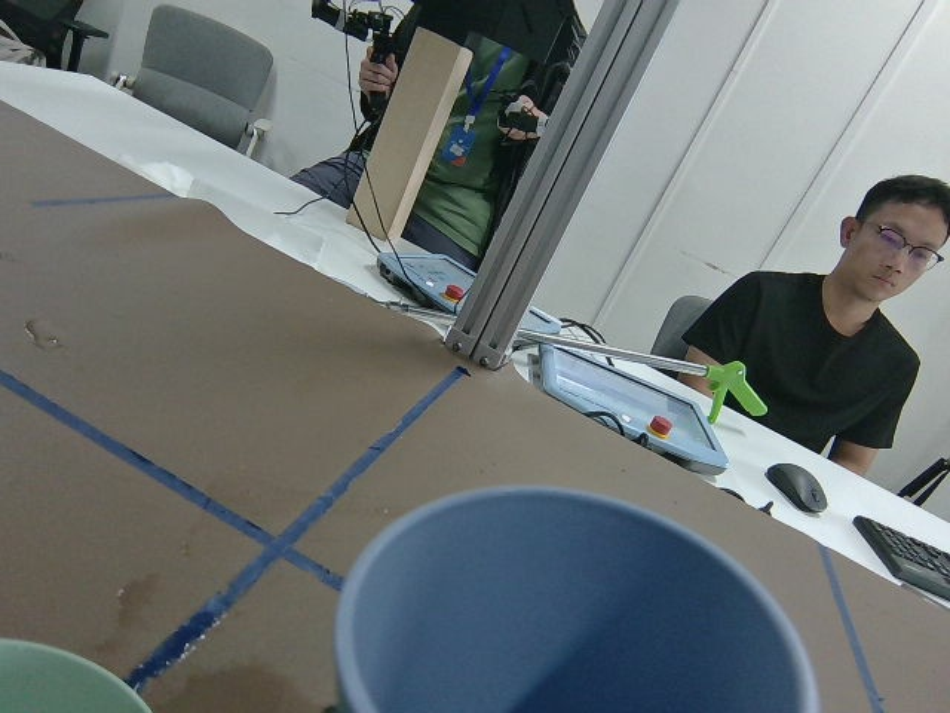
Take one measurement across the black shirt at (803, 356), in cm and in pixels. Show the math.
True size ≈ 46.3 cm
Opposite edges: (715, 302), (898, 415)
Apparent size = √((898 - 715)² + (415 - 302)²) = 215 px
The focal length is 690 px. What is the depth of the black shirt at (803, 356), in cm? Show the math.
Distance = focal length · true size / apparent size = 690 · 46.3 / 215 = 148.6 cm
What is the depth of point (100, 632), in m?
0.285
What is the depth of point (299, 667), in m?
0.311
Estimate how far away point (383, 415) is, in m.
0.548
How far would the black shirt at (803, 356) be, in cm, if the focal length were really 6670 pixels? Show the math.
Distance = focal length · true size / apparent size = 6670 · 46.3 / 215 = 1436.4 cm
